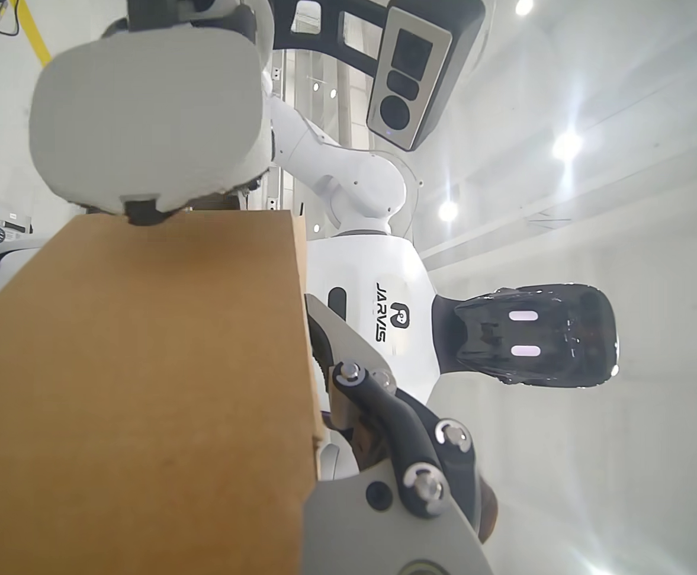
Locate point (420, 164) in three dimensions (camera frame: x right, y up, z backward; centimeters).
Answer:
(133.1, 226.4, -539.5)

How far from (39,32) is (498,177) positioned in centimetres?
500.7

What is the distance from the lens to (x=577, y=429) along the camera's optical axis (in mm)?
3773

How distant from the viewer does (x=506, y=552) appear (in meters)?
4.19

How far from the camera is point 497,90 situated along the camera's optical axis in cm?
429.4

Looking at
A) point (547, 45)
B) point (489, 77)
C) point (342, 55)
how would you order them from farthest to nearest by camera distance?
1. point (489, 77)
2. point (547, 45)
3. point (342, 55)

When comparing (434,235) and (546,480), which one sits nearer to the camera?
(546,480)

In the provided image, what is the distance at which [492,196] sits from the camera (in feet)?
14.74

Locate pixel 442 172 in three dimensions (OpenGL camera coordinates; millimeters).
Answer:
(1618, 1991, -5086)

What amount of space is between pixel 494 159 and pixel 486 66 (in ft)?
4.64

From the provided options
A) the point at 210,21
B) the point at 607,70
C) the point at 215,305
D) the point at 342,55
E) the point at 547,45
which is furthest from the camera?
the point at 547,45

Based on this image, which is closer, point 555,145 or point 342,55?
point 342,55

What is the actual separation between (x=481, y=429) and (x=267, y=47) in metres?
5.45

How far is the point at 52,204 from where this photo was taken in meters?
1.34

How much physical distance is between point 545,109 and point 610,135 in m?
0.86

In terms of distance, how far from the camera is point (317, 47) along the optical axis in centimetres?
16.6

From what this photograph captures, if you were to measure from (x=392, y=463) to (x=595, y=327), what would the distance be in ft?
1.56

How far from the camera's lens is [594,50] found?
326.3 centimetres

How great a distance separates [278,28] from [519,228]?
4.88 metres

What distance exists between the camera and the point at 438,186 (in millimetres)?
5145

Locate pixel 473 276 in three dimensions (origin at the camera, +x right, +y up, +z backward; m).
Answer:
(2.034, 0.182, -4.814)

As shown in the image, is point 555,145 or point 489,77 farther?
point 489,77

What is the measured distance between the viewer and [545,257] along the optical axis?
4.07 m
